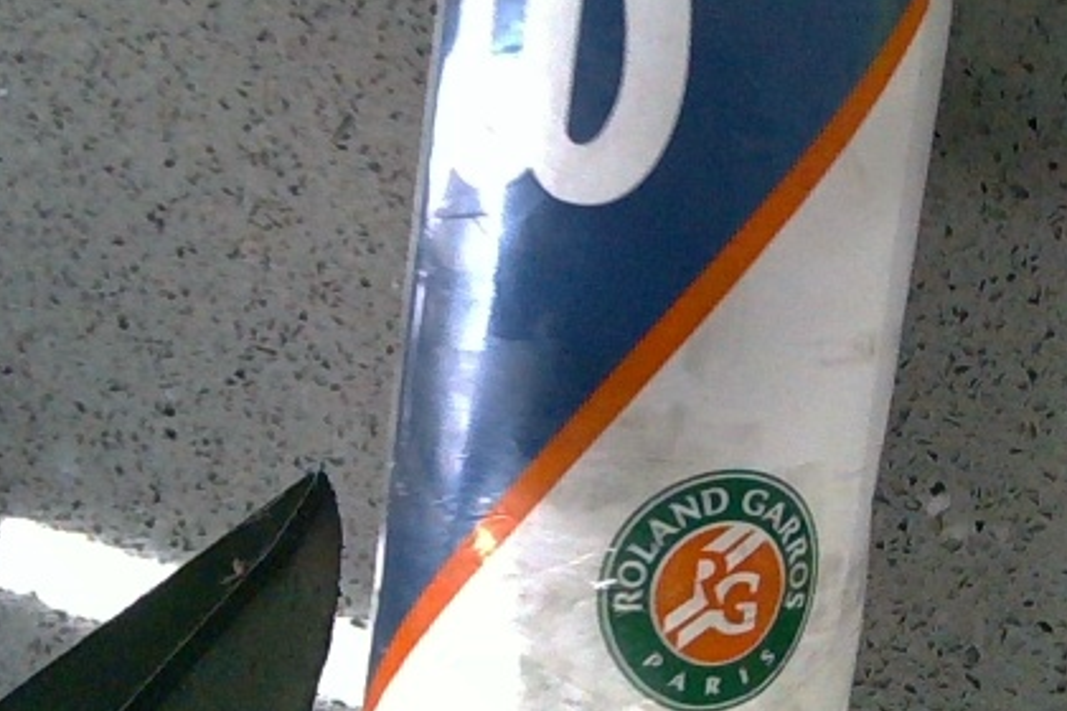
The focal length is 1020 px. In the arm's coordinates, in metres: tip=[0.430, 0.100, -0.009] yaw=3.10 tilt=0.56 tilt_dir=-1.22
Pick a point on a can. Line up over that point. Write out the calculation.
Can: at (664, 374)
Spot straight below the gripper: (765, 476)
Offset right in the image ≈ -0.010 m
Offset up in the image ≈ 0.012 m
Image right, in the arm's axes = (cos(yaw), sin(yaw)) = (cos(3.10), sin(3.10)) = (-0.999, 0.042)
Image up, in the arm's axes = (-sin(yaw), cos(yaw)) = (-0.042, -0.999)
Move = offset right × image right + offset up × image up = -0.010 × (-0.999, 0.042) + 0.012 × (-0.042, -0.999) = (0.009, -0.012) m
Target = tip + move = (0.430, 0.100) + (0.009, -0.012) = (0.439, 0.088) m
Length of the move = √(0.009² + (-0.012)²) = 0.015 m
Lined up to begin with (within 0.02 m)? 0.015 < 0.02, so yes
